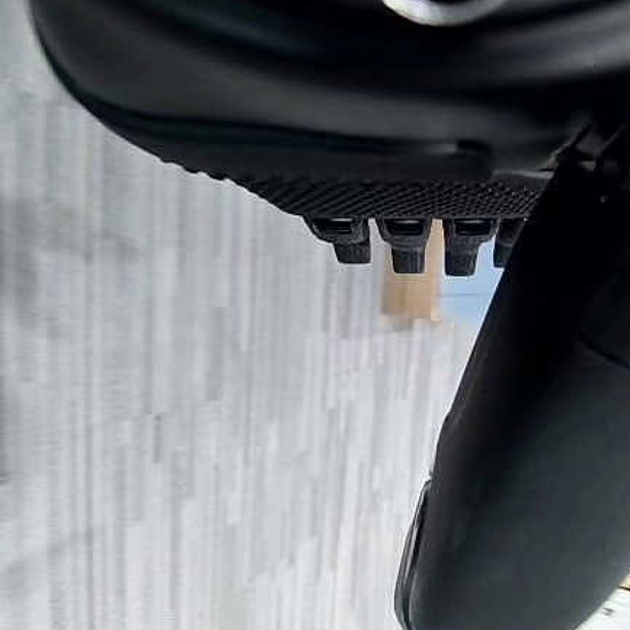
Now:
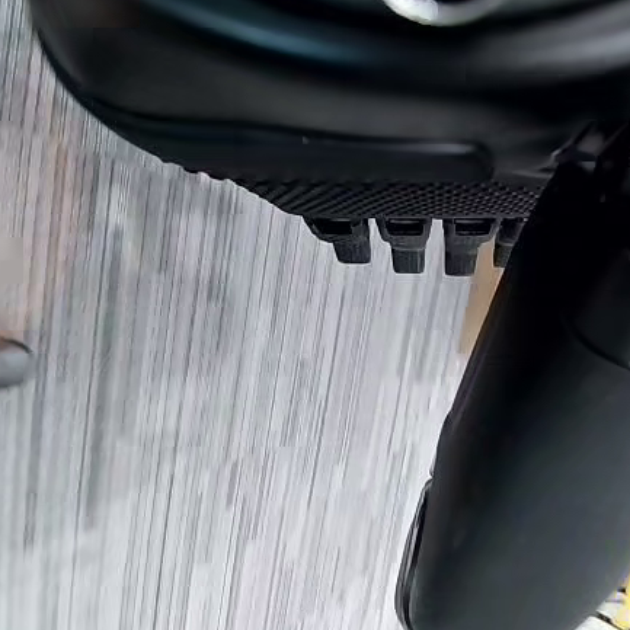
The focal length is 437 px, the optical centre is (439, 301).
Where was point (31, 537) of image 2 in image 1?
out of view
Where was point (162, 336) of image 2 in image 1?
[57, 272]
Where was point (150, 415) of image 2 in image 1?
[54, 359]
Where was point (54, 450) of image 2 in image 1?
out of view
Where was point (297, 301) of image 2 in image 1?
[206, 246]
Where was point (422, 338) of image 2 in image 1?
[345, 293]
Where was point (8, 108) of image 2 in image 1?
out of view
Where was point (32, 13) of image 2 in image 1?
on the gripper
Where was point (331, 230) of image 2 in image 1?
on the gripper
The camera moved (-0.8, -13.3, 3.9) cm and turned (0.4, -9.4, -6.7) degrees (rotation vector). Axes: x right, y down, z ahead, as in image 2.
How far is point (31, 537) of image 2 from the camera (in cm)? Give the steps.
Same point in image 1: out of view, so can't triangulate
Depth ≈ 51.5 cm
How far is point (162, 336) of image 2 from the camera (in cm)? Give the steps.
Same point in image 1: (57, 272)
Lens distortion: small
With the camera's turn undone = (57, 272) rotated by (-0.4, 9.4, 6.7) degrees = (173, 243)
Parallax in y = 243 - 336 = -93 px
Pixels from centre = 243 - 301 = -58 px
Depth = (focal length · move down - pixels from centre · move ahead) / parallax = (437 · (-13.3) - (-58) · 3.9) / (-93) = (-5812.1 - (-226.2)) / (-93) = -5585.9 / (-93) = 60.1 cm
